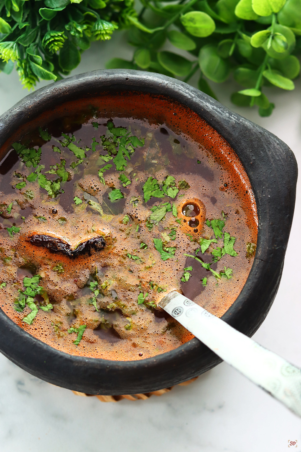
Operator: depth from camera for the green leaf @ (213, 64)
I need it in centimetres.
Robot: 41.3
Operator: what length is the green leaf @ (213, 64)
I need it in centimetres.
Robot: 2.7
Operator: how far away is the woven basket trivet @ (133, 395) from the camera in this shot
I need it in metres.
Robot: 0.399
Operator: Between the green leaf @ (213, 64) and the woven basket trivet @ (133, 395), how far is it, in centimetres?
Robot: 22.5
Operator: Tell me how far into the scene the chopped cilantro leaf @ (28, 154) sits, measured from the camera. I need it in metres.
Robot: 0.368
